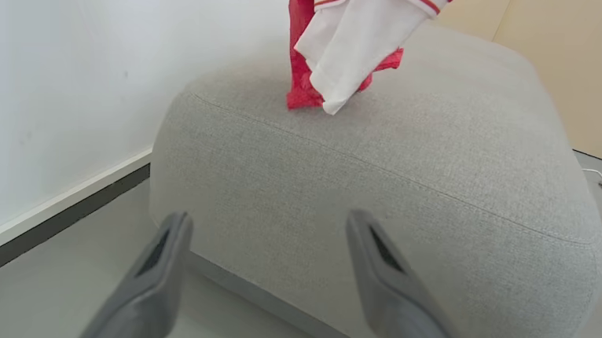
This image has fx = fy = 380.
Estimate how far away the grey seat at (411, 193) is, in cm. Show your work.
Real size ≈ 50.5 cm
Endpoints: (201, 78), (597, 295)
Size in pixels = √((597 - 201)² + (295 - 78)²) = 452 px
Depth = focal length · real size / size in pixels = 380 · 50.5 / 452 = 42.5 cm
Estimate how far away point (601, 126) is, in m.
1.524
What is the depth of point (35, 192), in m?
0.608
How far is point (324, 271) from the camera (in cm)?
45.3
